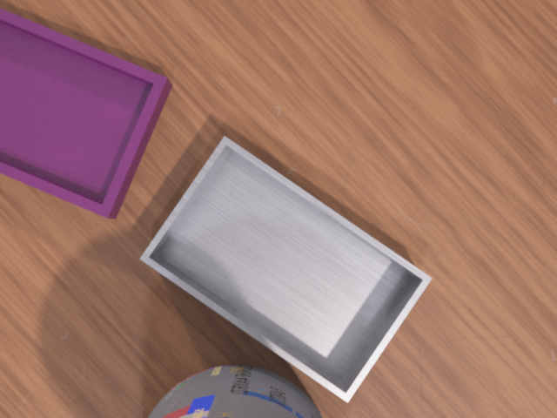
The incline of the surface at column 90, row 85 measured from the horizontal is 0 deg.
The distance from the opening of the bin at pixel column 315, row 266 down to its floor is 0.020 m.
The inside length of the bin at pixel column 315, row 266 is 0.085 m.
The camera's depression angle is 88 deg.
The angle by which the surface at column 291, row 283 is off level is 0 deg.
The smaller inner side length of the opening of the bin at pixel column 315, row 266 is 0.048 m.
